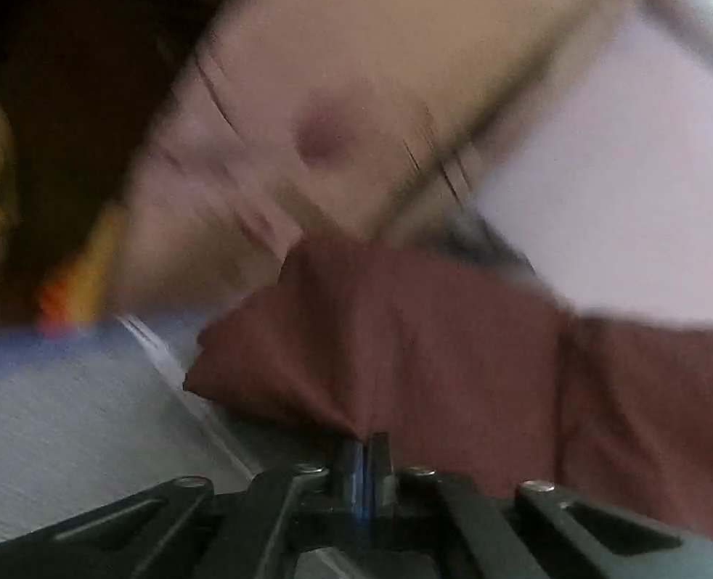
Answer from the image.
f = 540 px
**From the camera, how far is the surface at [206, 505] (millimetres)?**
84

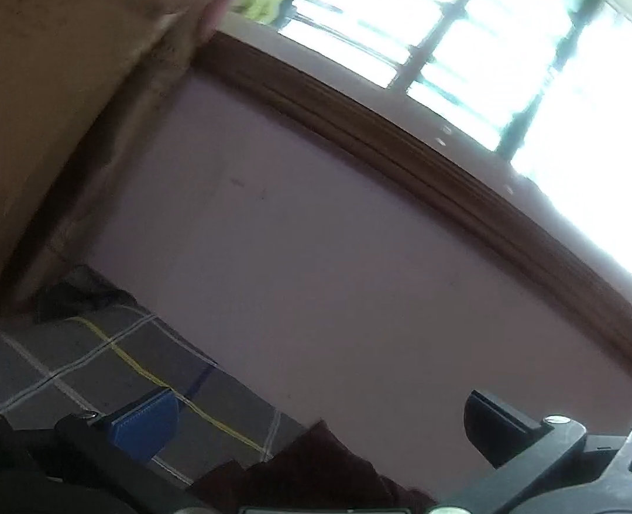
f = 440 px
**From the camera, how far is the surface at [494, 146] (millimetres)?**
638

